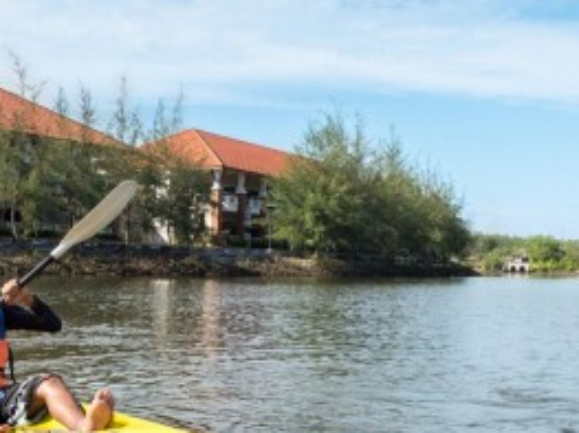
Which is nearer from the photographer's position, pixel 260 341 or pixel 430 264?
pixel 260 341

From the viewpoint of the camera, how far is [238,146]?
69.4 m

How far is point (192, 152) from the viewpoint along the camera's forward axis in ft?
181

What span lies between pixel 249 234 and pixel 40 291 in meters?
36.1

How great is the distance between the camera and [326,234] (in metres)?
56.3

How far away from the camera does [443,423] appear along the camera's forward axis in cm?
896

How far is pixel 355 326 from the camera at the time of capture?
65.5ft

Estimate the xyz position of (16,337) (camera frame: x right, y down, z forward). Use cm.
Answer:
(-453, 201, 1551)

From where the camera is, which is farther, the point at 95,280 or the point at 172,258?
the point at 172,258

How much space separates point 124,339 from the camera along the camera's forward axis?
51.3 ft

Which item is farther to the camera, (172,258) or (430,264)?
(430,264)

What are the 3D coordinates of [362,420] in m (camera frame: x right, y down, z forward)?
(0.71, 1.99, 9.00)

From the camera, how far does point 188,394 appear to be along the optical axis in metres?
10.3

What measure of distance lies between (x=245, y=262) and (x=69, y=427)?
44265 mm

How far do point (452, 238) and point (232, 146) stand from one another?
18453 millimetres

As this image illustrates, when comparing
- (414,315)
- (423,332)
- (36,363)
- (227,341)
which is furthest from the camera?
(414,315)

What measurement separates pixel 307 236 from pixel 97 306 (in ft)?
111

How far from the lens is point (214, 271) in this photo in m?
45.6

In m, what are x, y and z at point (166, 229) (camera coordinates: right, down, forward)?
(-6.96, 0.77, 52.97)

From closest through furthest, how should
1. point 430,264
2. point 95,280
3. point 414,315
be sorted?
point 414,315
point 95,280
point 430,264

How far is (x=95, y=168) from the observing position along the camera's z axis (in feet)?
147

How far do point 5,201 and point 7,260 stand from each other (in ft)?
14.4

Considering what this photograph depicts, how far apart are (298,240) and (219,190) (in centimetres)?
718
